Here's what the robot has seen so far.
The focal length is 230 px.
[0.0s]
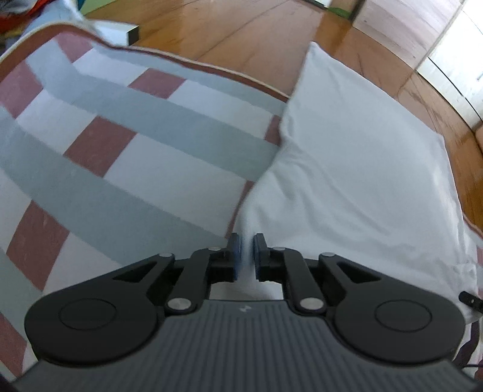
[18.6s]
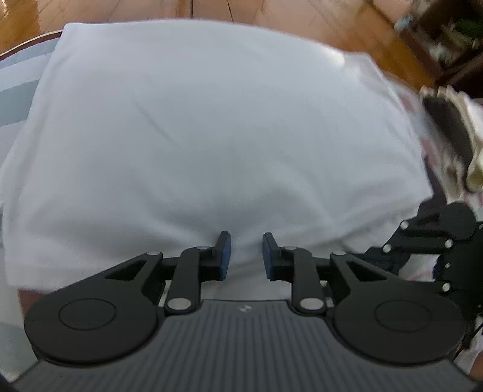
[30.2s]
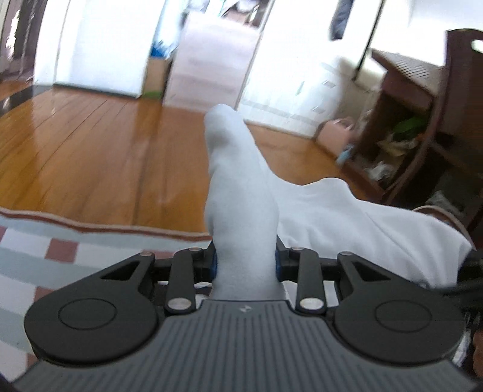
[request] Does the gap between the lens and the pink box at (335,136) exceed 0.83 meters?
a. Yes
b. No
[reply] a
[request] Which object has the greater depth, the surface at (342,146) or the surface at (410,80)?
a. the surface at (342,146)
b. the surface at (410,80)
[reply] a
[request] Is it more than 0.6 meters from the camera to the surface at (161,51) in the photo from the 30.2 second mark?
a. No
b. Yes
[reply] b
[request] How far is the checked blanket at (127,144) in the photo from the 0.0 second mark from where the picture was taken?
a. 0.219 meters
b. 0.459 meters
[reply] a
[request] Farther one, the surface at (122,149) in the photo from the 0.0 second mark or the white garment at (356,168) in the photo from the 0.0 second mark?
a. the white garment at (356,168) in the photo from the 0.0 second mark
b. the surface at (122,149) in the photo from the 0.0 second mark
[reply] a
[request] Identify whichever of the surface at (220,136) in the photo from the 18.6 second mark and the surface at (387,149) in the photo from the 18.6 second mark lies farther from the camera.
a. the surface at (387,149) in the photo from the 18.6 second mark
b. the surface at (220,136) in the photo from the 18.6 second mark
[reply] a
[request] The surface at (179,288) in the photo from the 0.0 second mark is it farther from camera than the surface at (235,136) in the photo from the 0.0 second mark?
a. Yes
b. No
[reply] b
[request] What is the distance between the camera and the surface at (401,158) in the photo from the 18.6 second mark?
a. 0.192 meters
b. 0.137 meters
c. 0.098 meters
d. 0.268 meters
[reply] d
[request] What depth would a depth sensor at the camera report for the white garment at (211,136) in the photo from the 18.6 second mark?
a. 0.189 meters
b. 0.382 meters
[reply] a
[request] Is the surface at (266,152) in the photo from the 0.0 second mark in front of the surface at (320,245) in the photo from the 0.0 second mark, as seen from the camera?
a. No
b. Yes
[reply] a
